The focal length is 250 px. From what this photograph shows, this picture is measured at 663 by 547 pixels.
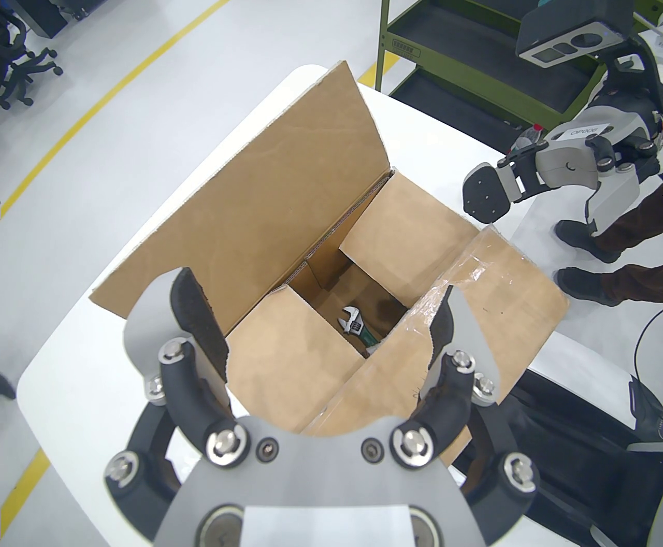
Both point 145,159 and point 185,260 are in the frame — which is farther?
point 145,159

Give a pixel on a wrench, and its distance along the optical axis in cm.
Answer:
(354, 327), 39.8 cm

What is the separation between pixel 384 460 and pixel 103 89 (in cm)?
256.5

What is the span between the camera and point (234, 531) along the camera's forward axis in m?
0.047

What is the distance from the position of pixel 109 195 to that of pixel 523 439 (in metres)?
2.069

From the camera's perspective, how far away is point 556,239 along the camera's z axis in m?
0.999

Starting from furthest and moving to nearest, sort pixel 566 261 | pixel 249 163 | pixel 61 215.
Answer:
pixel 61 215, pixel 566 261, pixel 249 163

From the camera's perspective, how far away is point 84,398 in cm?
42.7

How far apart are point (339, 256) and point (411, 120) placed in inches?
14.54

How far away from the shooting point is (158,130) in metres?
1.428

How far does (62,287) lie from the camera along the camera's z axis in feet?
3.942

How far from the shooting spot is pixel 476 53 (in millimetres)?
760

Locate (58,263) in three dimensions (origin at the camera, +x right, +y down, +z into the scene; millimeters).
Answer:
(-1421, -67, 1243)

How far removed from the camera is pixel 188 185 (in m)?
0.512

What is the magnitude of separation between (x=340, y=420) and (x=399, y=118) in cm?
56.6

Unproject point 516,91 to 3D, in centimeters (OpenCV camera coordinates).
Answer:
(57.3, -54.4, 67.6)

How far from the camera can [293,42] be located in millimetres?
1537

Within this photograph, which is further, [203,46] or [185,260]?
[203,46]
